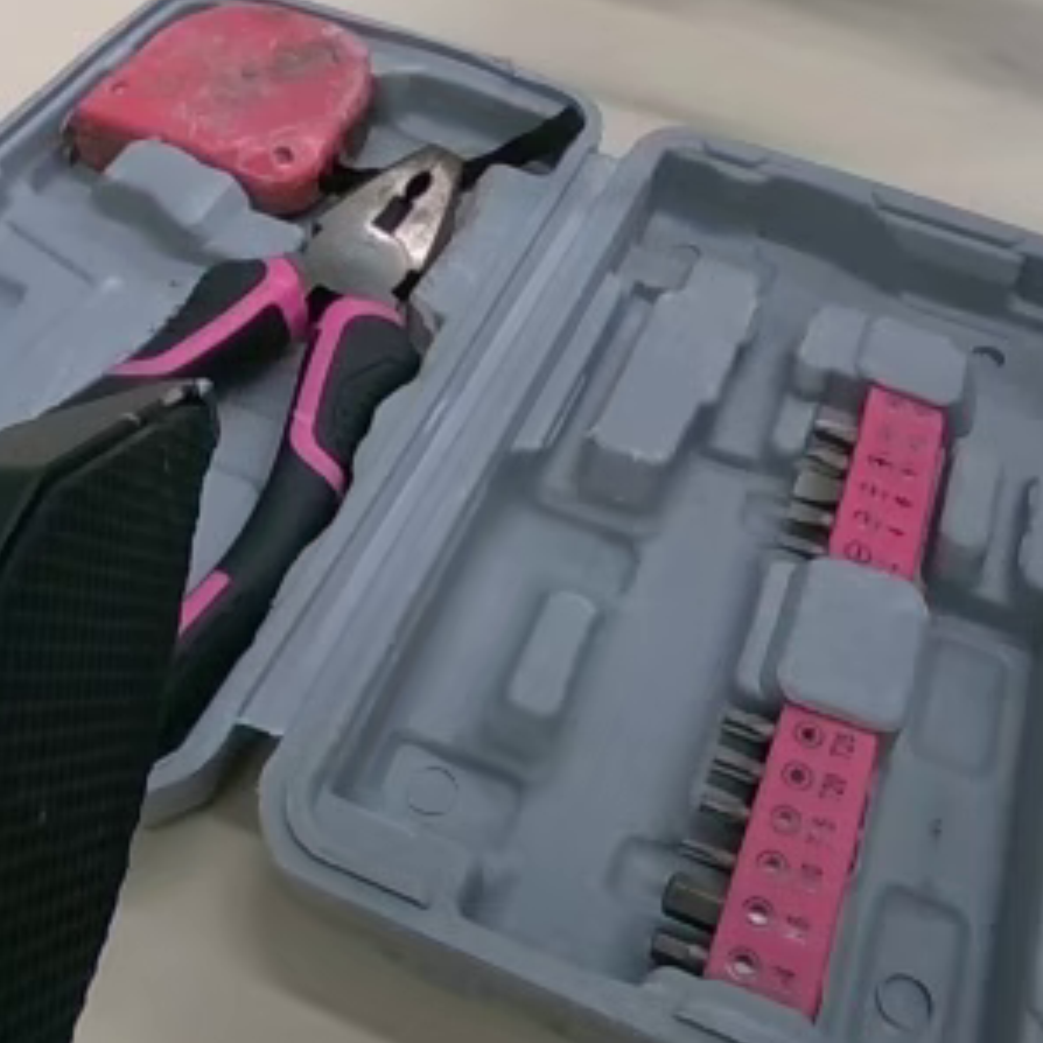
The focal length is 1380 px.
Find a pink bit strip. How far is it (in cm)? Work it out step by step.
Location: (796, 855)
Edges: (760, 993), (832, 719)
Size in pixels = sqrt((832 - 760)^2 + (993 - 719)^2) = 283 px
Actual size ≈ 4.4 cm
Distance = focal length * actual size / size in pixels = 1380 * 4.4 / 283 = 21.5 cm
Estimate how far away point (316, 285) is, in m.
0.282
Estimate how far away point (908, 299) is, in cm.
31.7
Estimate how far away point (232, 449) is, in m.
0.259
